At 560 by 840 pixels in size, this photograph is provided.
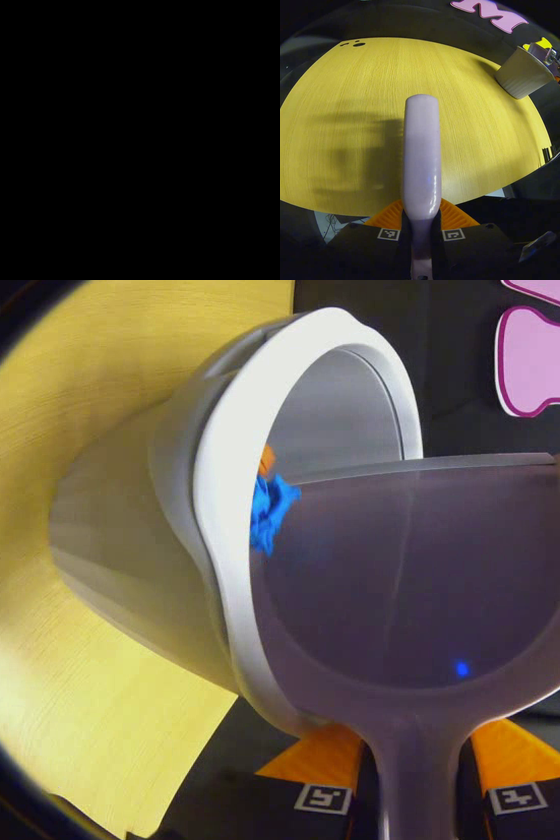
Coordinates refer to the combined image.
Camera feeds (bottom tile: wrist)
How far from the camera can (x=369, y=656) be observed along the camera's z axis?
129mm

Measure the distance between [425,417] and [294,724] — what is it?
365 mm

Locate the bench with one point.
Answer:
[70,675]

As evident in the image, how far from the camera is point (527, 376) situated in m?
0.20

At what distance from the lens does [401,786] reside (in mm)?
69

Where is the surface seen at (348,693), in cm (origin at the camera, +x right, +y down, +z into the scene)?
(2.3, 6.0, 11.9)

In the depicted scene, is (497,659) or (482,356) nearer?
(497,659)

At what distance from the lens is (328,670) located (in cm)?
13.5

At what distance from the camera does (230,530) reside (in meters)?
0.07

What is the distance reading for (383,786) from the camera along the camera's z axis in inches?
2.74

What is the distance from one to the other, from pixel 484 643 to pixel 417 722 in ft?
0.15

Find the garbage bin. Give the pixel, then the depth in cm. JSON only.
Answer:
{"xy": [223, 493], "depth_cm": 6.9}

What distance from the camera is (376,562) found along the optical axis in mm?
144

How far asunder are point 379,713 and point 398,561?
7.5cm

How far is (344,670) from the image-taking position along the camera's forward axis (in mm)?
132

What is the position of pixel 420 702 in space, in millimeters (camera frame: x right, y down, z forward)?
(48, 62, 104)

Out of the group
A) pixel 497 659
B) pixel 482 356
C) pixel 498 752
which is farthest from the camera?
pixel 482 356

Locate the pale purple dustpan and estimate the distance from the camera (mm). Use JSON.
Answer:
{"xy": [425, 582], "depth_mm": 129}

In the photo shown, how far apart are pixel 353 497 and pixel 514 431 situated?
0.792 ft
